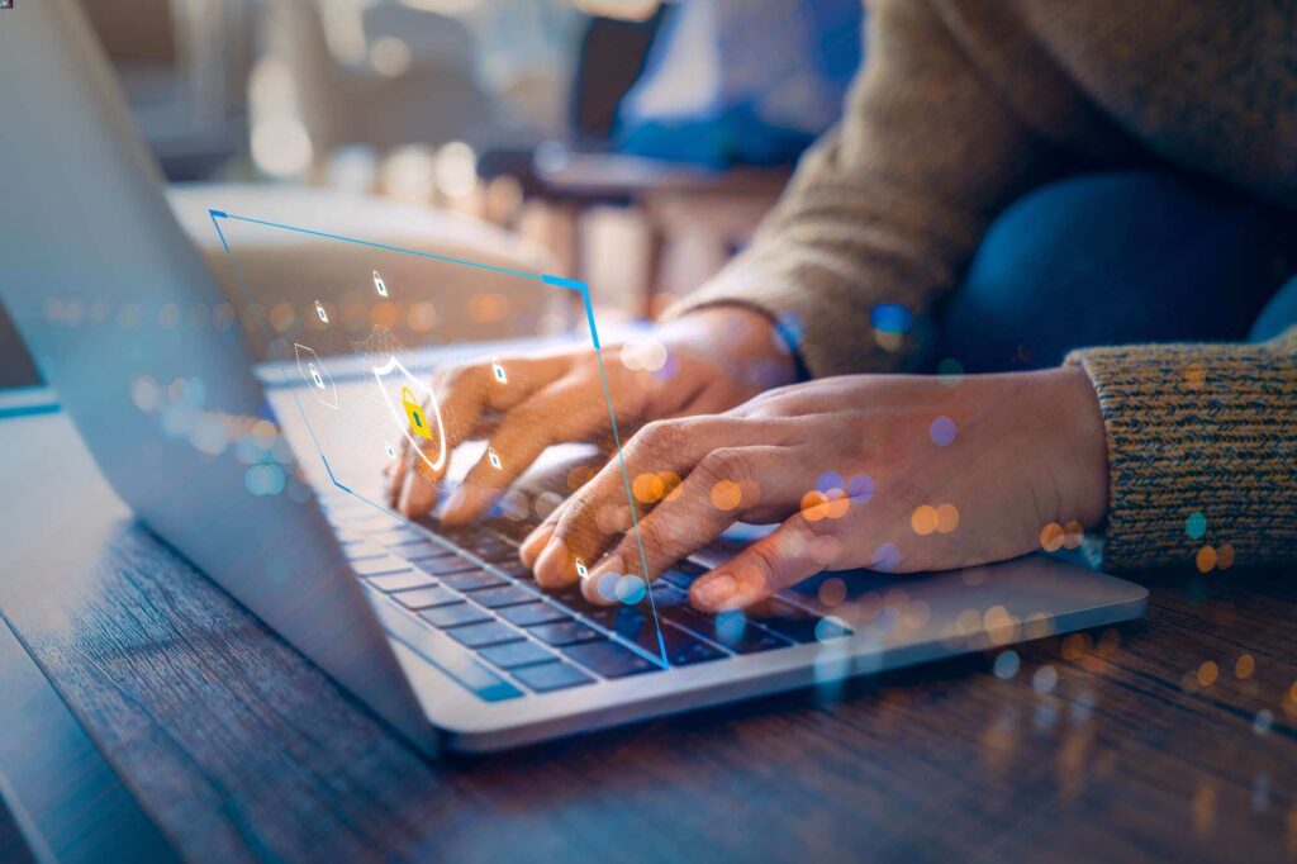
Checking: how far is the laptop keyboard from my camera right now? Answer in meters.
0.405
